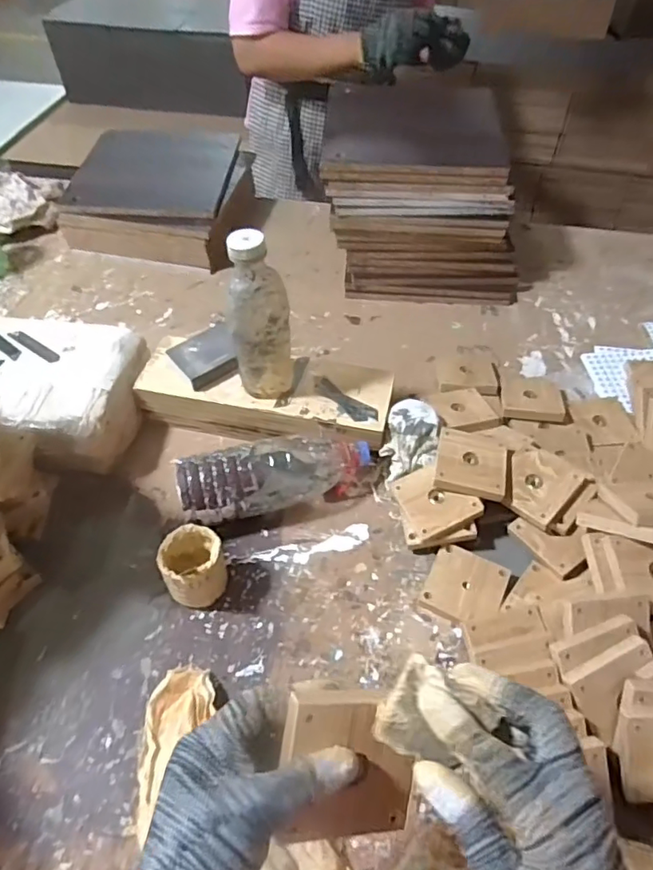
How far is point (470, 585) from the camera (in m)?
0.612
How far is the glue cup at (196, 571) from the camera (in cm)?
59.8
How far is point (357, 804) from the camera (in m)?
0.318
